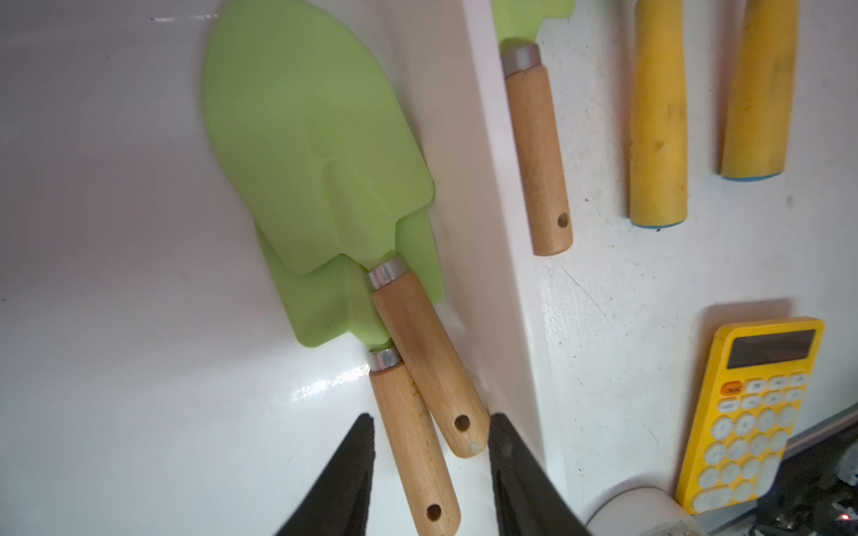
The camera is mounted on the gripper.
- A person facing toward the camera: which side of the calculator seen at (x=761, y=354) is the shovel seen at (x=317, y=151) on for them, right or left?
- Right.
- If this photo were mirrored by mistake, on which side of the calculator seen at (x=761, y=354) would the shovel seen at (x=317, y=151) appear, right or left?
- Right.
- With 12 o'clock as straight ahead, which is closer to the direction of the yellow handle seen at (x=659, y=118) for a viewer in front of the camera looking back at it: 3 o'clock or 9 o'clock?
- 9 o'clock.
